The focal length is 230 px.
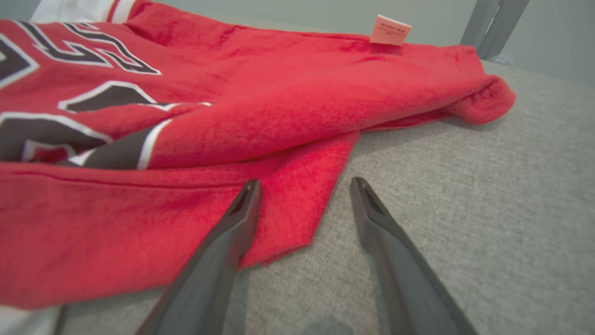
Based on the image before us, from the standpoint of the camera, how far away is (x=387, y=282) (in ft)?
0.228

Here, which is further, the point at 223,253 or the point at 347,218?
the point at 347,218

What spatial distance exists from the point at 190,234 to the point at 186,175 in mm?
22

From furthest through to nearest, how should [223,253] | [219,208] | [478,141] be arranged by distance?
1. [478,141]
2. [219,208]
3. [223,253]

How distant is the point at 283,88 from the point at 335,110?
0.024 meters

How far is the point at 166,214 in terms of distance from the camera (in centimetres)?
8.6

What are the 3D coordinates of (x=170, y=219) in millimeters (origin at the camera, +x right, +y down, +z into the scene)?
(-49, 19, 86)

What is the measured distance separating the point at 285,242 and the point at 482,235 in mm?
78

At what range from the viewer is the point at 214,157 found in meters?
0.091

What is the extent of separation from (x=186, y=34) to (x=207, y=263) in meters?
0.197

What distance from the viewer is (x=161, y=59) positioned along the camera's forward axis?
15.2cm

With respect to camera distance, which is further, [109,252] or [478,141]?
[478,141]

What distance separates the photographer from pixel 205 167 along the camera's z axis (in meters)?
0.094

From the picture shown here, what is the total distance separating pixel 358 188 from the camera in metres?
0.097

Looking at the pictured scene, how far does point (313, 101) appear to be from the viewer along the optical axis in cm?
9.6

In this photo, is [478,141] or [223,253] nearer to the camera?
[223,253]

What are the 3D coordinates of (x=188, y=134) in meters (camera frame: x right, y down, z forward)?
(-0.041, -0.013, 0.084)

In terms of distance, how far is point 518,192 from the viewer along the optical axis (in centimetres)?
10.0

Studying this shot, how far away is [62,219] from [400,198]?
5.04 inches

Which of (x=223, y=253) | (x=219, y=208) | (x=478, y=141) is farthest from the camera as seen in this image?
(x=478, y=141)

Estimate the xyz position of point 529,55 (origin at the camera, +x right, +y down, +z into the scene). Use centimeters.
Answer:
(39.8, -19.8, 38.3)

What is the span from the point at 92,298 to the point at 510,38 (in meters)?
0.594

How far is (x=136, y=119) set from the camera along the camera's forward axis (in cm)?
9.1
